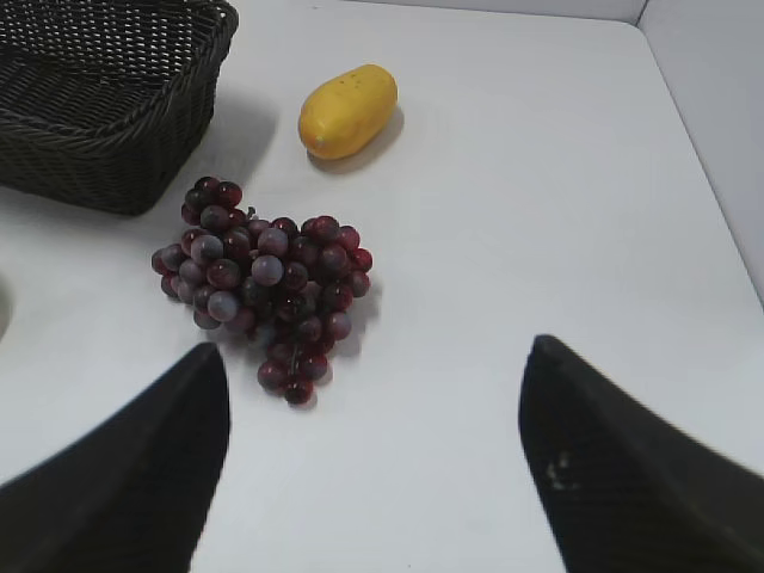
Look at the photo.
the orange-yellow fruit breadth (inches):
2.4
distance camera to the orange-yellow fruit (inches):
18.7
